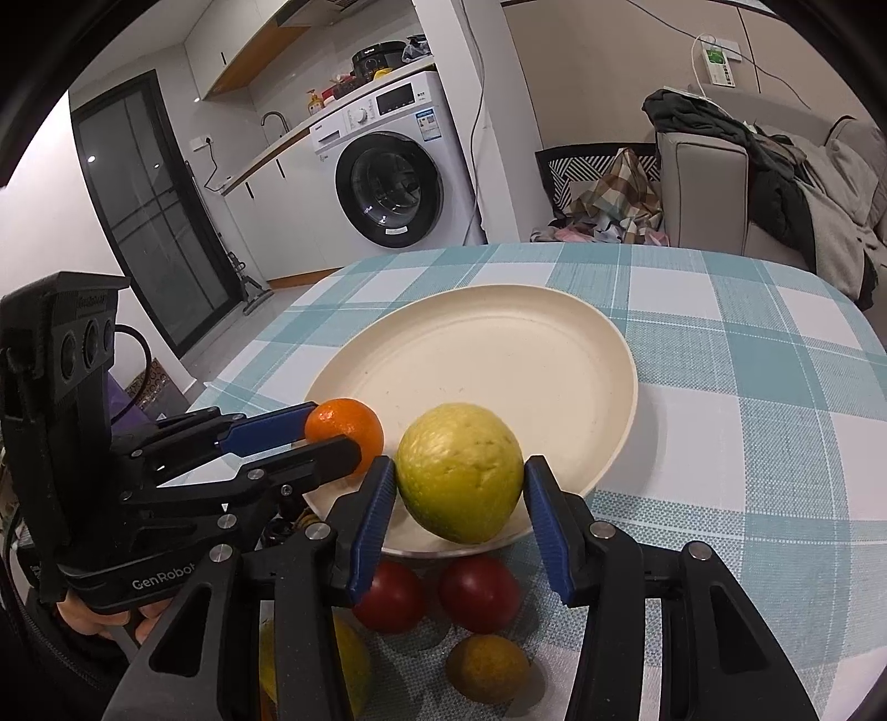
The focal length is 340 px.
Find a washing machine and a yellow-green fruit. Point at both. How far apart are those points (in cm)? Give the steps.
Washing machine: pixel (389, 151), depth ≈ 103.7 cm
Yellow-green fruit: pixel (460, 461), depth ≈ 10.1 cm
Difference across the image ≈ 92.5 cm
Depth difference = 103.7 − 10.1 = 93.6 cm
Straight-line distance = √(difference across the image² + depth difference²) = √(92.5² + 93.6²) = 131.6 cm
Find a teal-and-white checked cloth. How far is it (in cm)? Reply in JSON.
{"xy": [725, 429], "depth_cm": 14.6}
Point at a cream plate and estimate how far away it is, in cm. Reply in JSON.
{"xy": [531, 354], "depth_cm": 22.8}
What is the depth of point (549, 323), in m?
0.24
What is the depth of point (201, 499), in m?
0.09
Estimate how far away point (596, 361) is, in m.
0.19
